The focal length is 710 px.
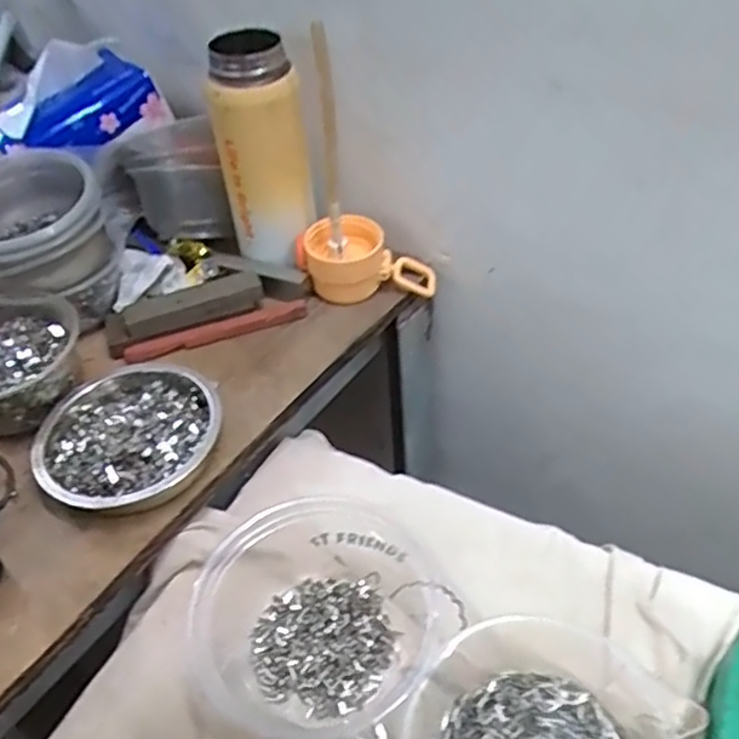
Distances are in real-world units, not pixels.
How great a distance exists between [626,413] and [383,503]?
0.26 m

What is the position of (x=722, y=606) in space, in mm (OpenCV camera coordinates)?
(208, 139, 416)

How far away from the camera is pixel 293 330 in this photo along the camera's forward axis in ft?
1.92

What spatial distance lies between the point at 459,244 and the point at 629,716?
376 mm

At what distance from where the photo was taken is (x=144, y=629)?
44.5 cm

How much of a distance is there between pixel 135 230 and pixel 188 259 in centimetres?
10.0

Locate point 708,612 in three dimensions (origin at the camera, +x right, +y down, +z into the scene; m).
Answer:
(0.197, 0.141, 0.411)

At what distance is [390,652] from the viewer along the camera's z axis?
0.42 metres

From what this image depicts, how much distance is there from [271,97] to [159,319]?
198mm

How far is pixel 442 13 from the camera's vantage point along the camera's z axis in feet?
1.56

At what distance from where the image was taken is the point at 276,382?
559 mm

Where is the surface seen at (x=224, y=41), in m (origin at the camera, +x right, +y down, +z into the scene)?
(-0.105, -0.237, 0.511)

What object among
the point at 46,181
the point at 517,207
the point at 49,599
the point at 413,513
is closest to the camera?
the point at 49,599

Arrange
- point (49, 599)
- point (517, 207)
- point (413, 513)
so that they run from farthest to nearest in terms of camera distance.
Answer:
point (517, 207), point (413, 513), point (49, 599)

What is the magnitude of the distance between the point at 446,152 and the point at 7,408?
1.215ft

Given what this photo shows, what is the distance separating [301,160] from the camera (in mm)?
568

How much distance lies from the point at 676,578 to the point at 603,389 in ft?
0.73

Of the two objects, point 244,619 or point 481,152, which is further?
point 481,152

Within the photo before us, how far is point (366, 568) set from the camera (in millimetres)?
460

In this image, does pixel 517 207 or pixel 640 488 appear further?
pixel 640 488

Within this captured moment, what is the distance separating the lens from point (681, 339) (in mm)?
540

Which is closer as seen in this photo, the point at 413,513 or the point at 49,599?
the point at 49,599

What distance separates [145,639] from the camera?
1.439 feet
